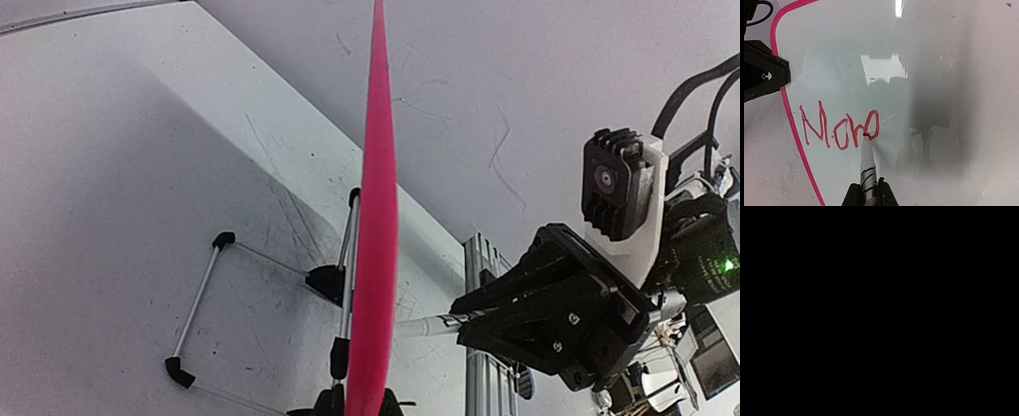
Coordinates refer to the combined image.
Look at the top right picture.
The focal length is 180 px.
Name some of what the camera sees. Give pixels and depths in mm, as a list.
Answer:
- marker (868,168): 104 mm
- red letters (838,129): 141 mm

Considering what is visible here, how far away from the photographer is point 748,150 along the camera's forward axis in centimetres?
36.6

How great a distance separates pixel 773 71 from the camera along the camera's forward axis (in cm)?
12.9

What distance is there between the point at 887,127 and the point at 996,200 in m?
0.139

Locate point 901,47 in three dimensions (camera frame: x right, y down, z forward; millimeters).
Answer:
(13, -36, 112)

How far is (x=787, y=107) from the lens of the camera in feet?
0.474

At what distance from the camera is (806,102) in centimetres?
13.9

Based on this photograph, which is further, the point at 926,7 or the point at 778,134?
the point at 778,134

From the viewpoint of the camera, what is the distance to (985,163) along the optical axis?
0.128 m

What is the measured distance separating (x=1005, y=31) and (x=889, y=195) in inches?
4.77

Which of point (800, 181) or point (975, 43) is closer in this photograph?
point (975, 43)

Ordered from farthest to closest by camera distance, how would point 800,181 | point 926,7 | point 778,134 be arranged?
point 778,134, point 800,181, point 926,7

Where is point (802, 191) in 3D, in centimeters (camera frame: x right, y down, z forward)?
(-14.3, 16.5, 28.1)

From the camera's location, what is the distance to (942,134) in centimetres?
12.7

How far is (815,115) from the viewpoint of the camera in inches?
5.55

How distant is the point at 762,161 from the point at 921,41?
0.417m

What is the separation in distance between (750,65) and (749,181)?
0.329 metres

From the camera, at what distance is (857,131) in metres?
0.138
